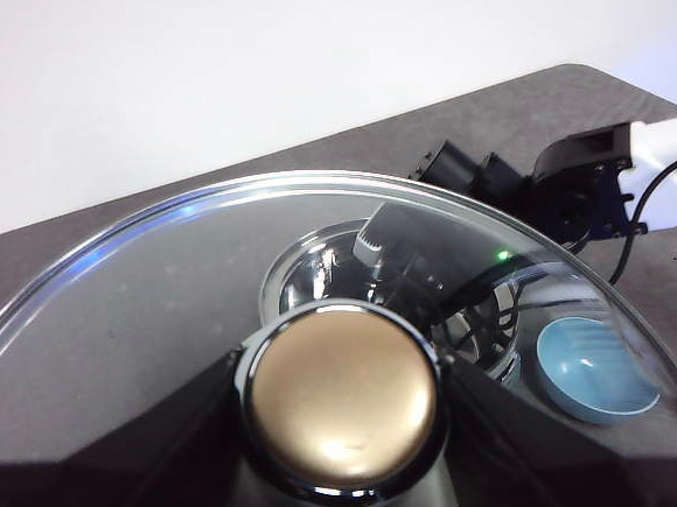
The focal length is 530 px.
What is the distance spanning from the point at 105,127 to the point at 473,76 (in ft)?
2.257

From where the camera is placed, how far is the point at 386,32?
0.899 metres

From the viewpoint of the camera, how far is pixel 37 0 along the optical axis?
642 mm

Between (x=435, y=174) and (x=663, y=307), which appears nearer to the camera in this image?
(x=435, y=174)

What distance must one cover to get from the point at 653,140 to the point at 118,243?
342mm

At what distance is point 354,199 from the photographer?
204 millimetres

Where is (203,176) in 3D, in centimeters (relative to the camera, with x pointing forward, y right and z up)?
(89.4, -22.7, 13.0)

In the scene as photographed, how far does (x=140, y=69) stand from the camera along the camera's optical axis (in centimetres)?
75.0

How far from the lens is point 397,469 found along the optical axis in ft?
0.311

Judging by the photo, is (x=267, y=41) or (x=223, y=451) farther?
(x=267, y=41)

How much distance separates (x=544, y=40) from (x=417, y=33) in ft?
1.067

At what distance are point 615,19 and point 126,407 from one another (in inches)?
51.20

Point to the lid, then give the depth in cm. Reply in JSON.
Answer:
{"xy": [134, 324], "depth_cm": 18.0}

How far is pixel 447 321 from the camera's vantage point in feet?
0.755

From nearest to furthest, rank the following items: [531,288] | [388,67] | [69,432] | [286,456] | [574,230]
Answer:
[286,456] < [69,432] < [531,288] < [574,230] < [388,67]

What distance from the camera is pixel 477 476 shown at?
0.097m

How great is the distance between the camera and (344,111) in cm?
96.2

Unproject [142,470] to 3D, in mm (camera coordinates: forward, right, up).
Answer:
(77, -28, -31)
